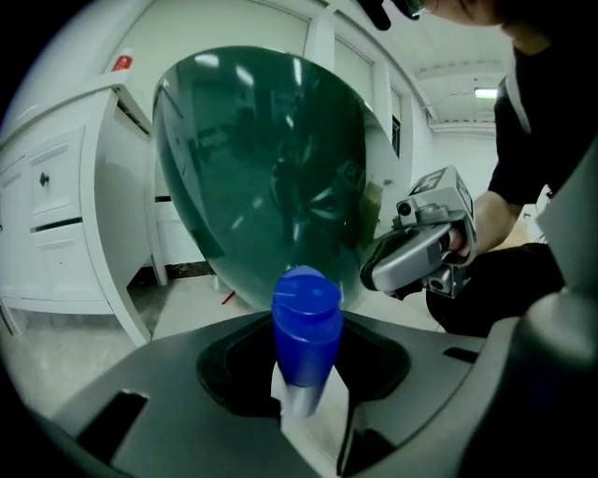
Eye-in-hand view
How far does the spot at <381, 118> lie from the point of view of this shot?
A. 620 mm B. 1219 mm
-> B
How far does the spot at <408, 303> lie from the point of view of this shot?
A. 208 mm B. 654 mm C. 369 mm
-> B
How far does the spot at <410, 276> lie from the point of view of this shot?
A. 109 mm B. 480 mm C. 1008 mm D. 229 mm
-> A
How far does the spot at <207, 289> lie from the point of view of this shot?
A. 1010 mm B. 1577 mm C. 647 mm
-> C
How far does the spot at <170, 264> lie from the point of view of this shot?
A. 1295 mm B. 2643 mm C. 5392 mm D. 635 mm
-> D
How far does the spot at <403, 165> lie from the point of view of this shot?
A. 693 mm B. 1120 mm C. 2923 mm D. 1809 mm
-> D
